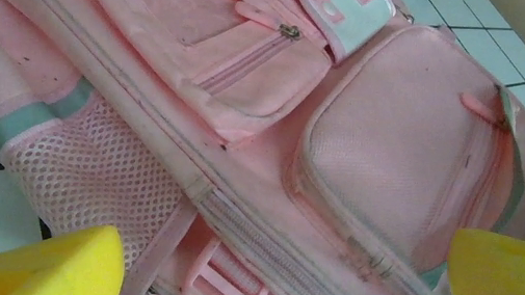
Q: Suppose the grey-blue strip @ [36, 112] and the zip slider @ [291, 31] were aligned directly in front of the lens, one behind the other. Which would hide the other, the zip slider @ [291, 31] or the grey-blue strip @ [36, 112]?
A: The grey-blue strip
Q: After mirroring the image top-to-bottom, is the grey-blue strip @ [36, 112] on the left or right side?
A: Left
Q: From the camera's view, the space between the zip slider @ [291, 31] and the grey-blue strip @ [36, 112] lies on which side of the zip slider @ [291, 31], right or left?
A: Left
